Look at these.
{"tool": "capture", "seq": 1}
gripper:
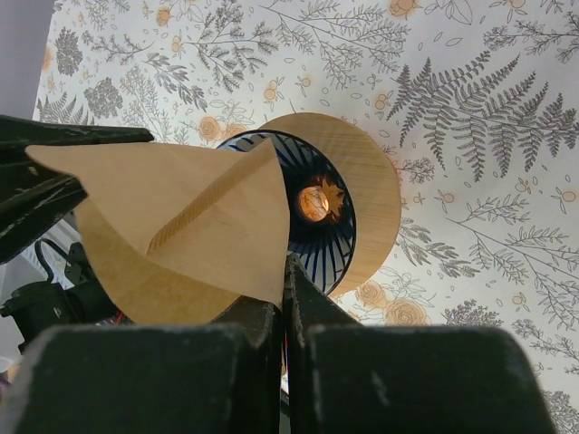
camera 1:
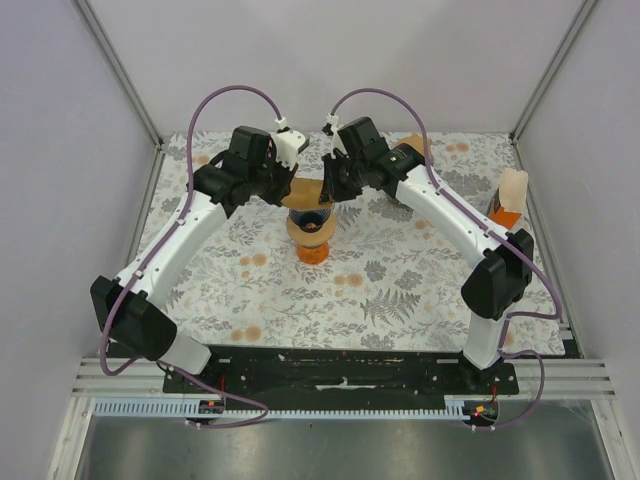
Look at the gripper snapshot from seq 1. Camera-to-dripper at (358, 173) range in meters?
0.207 meters
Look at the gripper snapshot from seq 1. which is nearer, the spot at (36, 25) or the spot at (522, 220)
The spot at (522, 220)
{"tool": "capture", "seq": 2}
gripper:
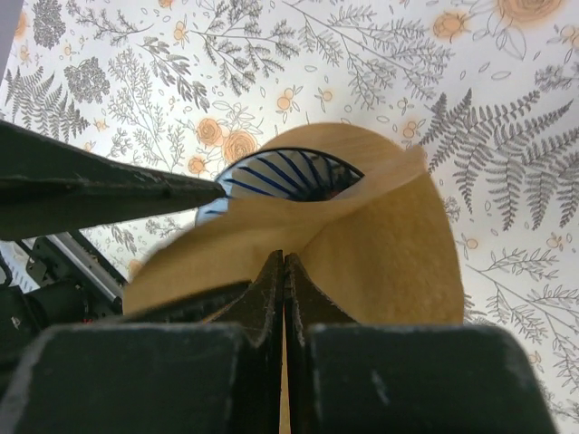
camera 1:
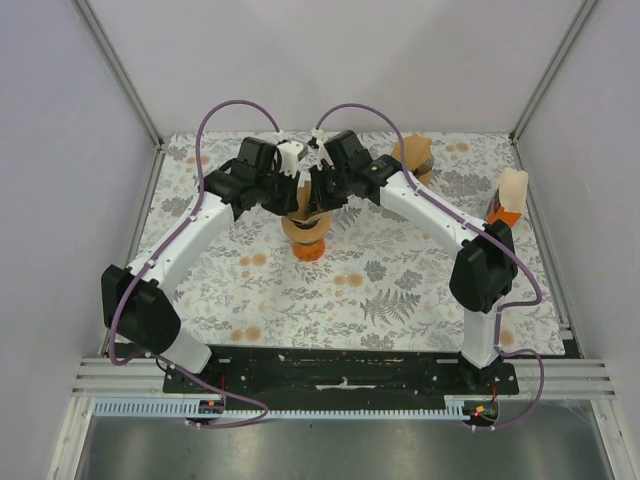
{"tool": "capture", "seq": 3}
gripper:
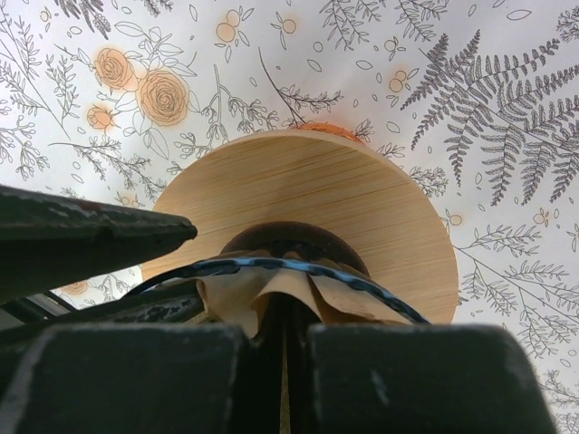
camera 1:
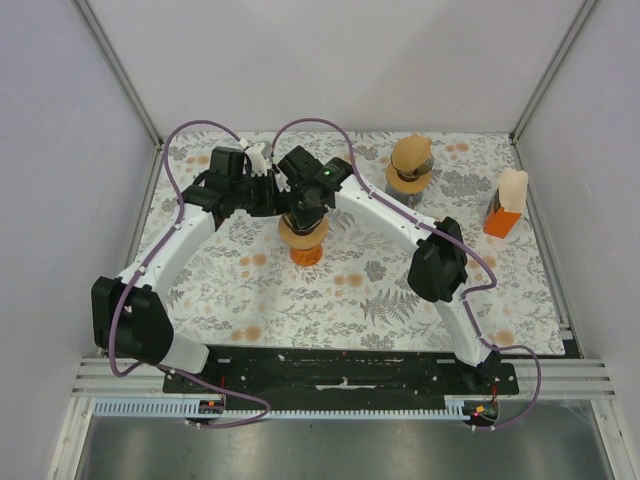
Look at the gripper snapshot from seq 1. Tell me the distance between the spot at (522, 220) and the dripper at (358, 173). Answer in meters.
0.184 meters
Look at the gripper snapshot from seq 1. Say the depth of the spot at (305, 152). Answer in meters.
0.194 meters
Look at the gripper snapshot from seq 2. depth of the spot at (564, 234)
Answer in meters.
0.268 meters
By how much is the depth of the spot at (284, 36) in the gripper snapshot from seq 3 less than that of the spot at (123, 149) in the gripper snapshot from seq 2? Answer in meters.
0.187 meters
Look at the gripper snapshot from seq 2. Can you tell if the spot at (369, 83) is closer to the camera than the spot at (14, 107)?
Yes
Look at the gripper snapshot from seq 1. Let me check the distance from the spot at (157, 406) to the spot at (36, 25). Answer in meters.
0.666 meters
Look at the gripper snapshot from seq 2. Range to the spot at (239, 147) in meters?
0.359 meters
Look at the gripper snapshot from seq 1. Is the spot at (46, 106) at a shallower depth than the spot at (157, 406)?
No
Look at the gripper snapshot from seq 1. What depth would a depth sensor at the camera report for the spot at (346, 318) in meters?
0.081 meters
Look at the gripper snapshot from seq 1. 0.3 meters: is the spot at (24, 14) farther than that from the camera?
Yes
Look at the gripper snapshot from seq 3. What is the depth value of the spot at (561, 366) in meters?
0.294 meters
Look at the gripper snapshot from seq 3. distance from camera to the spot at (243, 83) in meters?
0.244 meters
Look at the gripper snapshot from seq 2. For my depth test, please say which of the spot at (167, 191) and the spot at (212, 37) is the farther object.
The spot at (212, 37)
